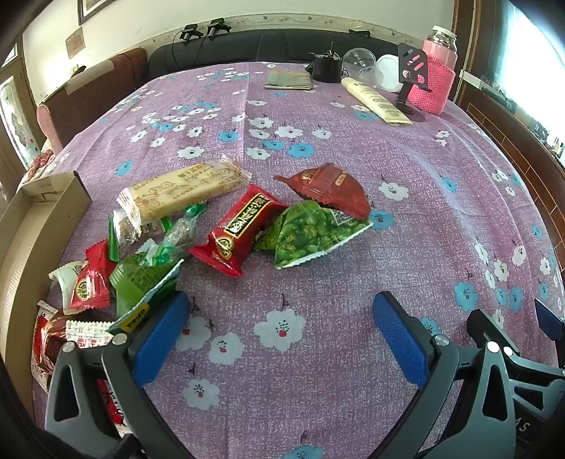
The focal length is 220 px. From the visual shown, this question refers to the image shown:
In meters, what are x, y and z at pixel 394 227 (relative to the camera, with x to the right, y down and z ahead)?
(0.082, -0.004, 0.140)

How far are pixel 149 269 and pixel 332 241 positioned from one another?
8.8 cm

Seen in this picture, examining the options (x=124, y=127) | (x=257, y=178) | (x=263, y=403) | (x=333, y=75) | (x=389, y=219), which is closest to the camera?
(x=263, y=403)

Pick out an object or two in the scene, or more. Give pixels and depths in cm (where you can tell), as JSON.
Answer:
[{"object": "snack packets", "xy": [244, 230], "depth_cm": 12.0}, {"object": "floral table", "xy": [353, 170]}, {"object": "window", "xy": [537, 60]}]

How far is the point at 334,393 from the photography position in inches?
3.25

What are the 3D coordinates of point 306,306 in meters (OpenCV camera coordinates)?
(0.014, 0.039, 0.110)

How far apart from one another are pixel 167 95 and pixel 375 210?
1.408ft

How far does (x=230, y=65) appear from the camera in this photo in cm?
42.9

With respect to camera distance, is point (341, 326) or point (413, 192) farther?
point (413, 192)

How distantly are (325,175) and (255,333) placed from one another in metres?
0.092

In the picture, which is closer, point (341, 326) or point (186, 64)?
point (341, 326)

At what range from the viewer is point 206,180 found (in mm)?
144

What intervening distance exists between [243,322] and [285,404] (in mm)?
49

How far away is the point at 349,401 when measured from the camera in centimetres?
7.9

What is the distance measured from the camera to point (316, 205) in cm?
10.4

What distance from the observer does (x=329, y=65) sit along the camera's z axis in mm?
311

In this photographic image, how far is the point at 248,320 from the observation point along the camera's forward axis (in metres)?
0.106

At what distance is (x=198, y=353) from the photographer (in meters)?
0.094
